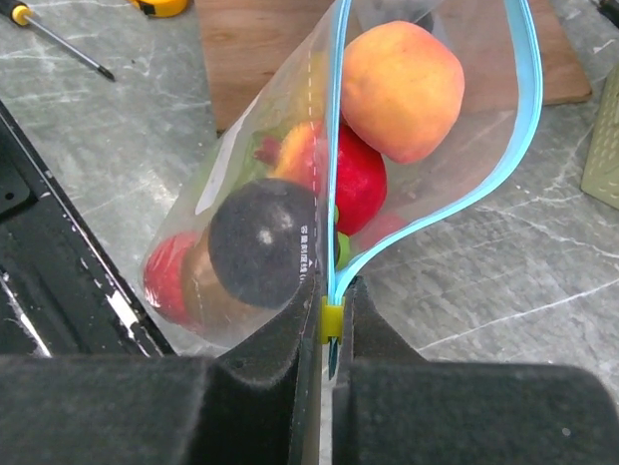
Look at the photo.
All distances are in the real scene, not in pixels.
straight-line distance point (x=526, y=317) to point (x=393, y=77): 29.8 cm
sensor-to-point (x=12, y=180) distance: 37.7 cm
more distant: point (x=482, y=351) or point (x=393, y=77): Point (x=482, y=351)
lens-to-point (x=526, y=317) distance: 39.1 cm
